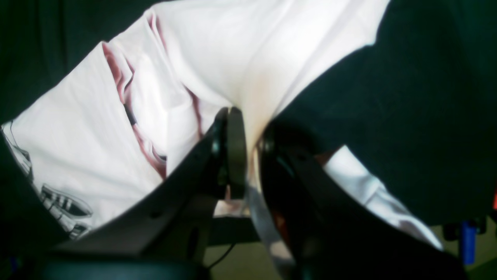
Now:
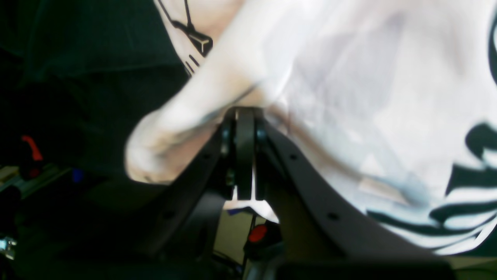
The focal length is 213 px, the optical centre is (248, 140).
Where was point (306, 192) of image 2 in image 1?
on the gripper
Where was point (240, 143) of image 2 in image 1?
moved
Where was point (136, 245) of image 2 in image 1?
on the gripper
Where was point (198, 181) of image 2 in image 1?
on the gripper
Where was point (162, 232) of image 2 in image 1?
on the gripper
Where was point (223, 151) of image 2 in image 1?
on the gripper
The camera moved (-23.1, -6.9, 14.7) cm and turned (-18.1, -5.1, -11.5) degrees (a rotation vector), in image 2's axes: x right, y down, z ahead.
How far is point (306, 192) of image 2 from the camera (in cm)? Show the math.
Same point in image 1: it moves with the camera, so can't triangulate
Depth by eye ≈ 6.5 cm
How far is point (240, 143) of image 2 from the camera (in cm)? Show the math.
Same point in image 1: it moved, so can't triangulate
Depth by eye ≈ 9.2 cm
